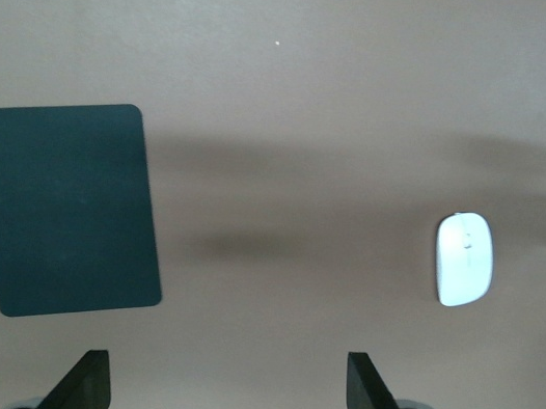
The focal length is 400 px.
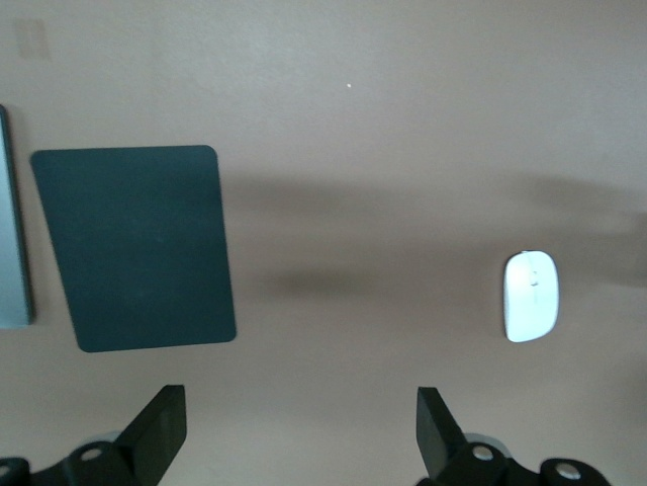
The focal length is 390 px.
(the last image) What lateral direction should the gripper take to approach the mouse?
Right

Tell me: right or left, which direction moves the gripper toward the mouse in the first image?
Right

